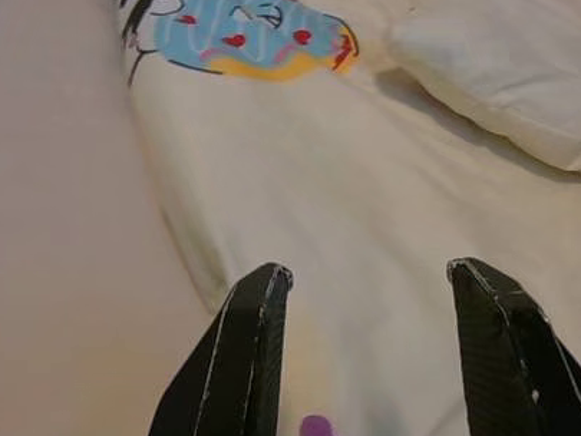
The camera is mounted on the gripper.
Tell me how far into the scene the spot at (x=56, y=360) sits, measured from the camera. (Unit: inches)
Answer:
Maybe 9.8in.
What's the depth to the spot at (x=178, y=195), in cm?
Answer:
Depth: 27.4cm.
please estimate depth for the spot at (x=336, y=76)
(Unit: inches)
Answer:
Roughly 13.5in.
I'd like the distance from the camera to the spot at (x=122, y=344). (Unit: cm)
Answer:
It's 25.3cm away.
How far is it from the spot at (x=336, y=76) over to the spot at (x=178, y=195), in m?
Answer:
They're about 0.126m apart.
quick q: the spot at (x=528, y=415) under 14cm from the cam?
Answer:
yes
